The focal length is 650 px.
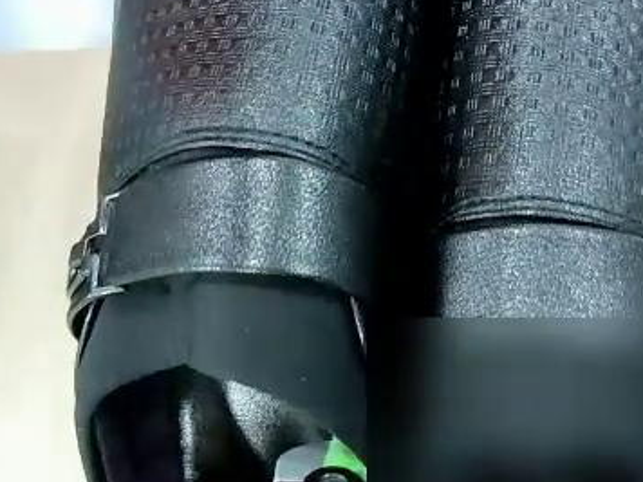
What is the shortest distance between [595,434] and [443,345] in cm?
2.8

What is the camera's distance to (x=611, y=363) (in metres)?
0.09

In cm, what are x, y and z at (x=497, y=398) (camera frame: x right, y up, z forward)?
(2.6, -2.4, 9.4)

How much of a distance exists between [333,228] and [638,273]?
52mm

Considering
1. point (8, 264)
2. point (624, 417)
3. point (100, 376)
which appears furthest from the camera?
point (8, 264)

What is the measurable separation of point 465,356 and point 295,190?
38 mm

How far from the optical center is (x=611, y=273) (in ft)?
0.33

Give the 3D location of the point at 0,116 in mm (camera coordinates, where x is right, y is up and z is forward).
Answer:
(-176, 67, 326)

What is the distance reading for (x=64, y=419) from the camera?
31.2cm

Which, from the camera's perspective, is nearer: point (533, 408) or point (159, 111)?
point (533, 408)

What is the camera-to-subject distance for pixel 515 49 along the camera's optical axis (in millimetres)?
110

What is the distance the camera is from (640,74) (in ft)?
0.34

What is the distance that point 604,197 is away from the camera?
10.2 centimetres

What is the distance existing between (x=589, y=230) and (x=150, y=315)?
74 mm

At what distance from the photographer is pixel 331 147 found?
0.365 ft

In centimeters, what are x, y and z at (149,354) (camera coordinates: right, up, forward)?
(-2.9, -1.9, 10.5)

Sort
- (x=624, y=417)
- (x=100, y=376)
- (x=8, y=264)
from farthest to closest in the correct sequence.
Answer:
(x=8, y=264), (x=100, y=376), (x=624, y=417)

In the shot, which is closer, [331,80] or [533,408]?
[533,408]

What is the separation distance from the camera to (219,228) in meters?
0.10

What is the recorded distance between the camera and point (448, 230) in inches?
4.36

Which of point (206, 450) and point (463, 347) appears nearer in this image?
point (463, 347)
